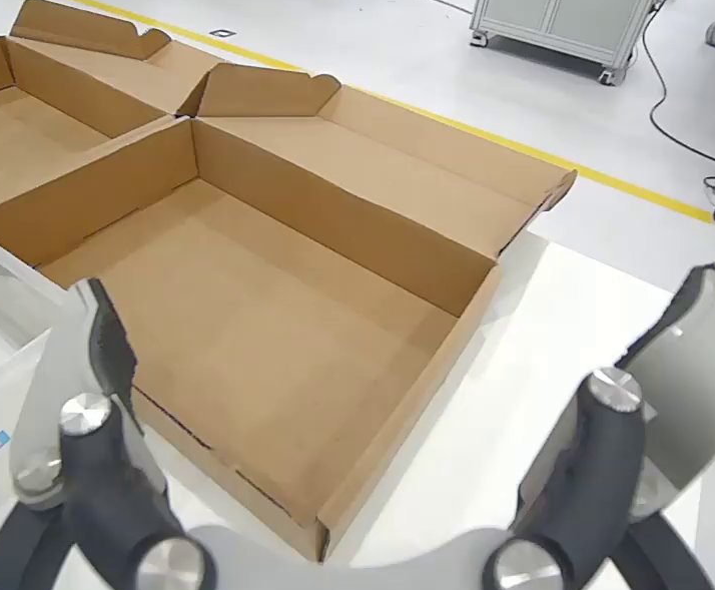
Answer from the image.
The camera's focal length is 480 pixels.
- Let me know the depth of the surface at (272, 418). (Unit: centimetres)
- The surface at (272, 418) sits about 33.0 centimetres away.
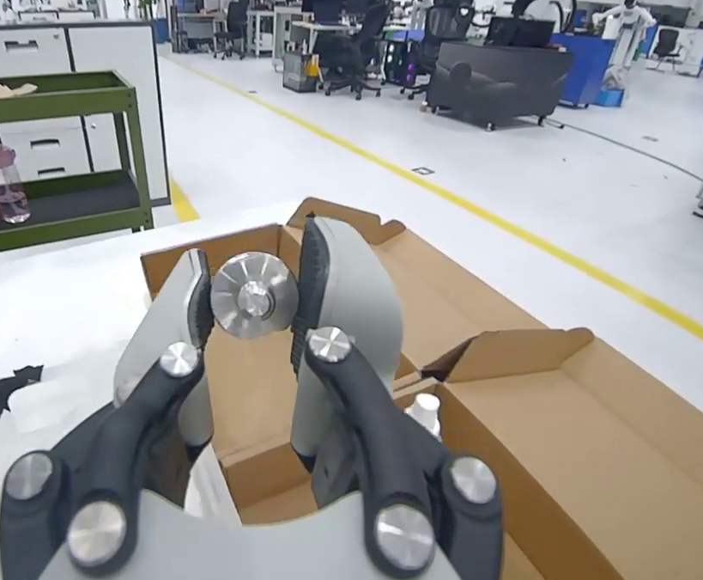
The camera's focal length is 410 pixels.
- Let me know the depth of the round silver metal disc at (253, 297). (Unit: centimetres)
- The round silver metal disc at (253, 297) sits about 11.1 centimetres away.
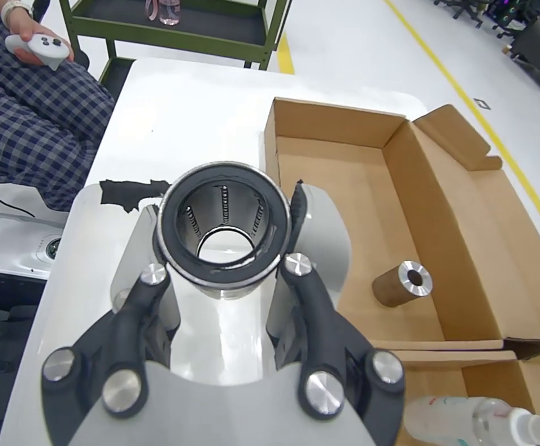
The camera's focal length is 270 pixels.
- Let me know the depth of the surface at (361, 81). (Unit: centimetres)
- The surface at (361, 81) sits about 181.2 centimetres away.
